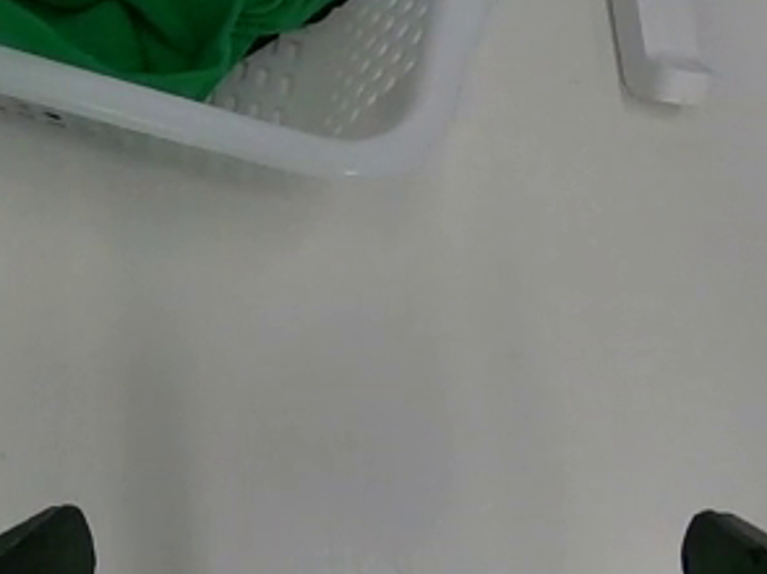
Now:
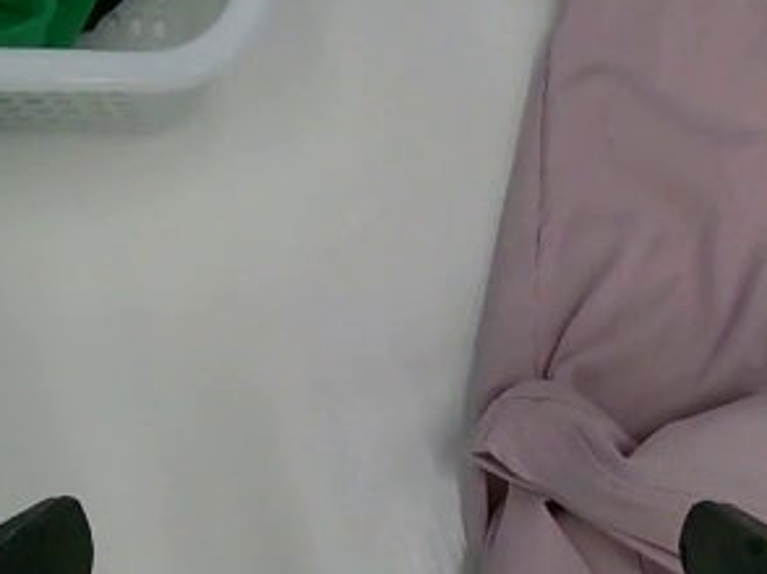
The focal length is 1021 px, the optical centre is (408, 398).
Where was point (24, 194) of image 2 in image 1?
[119, 218]
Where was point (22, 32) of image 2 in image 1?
[193, 79]
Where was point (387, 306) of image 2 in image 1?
[451, 414]
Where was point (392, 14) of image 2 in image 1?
[508, 129]
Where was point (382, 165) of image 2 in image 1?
[471, 274]
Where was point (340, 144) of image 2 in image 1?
[436, 244]
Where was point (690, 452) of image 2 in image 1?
out of view
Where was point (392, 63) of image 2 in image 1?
[499, 177]
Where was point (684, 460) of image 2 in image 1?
out of view
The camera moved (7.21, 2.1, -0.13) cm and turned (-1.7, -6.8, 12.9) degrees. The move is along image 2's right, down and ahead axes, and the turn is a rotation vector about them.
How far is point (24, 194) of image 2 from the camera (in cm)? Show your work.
In image 1: (119, 218)
Lens distortion: small
With the camera's turn undone = (119, 218) rotated by (1.7, 6.8, -12.9) degrees = (209, 247)
Disparity in x = 209 − 24 = 185 px
Pixels from centre = 209 − 408 = -199 px
Depth = (focal length × move right − pixels from centre × move ahead) / disparity = (1021 × 7.21 − (-199) × (-0.13)) / 185 = (7361.41 − 25.87) / 185 = 7335.54 / 185 = 39.7 cm
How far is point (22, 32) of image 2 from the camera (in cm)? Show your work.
In image 1: (193, 79)
Lens distortion: small
With the camera's turn undone = (193, 79) rotated by (1.7, 6.8, -12.9) degrees = (247, 95)
Disparity in x = 247 − 22 = 225 px
Pixels from centre = 247 − 408 = -161 px
Depth = (focal length × move right − pixels from centre × move ahead) / disparity = (1021 × 7.21 − (-161) × (-0.13)) / 225 = (7361.41 − 20.93) / 225 = 7340.48 / 225 = 32.6 cm
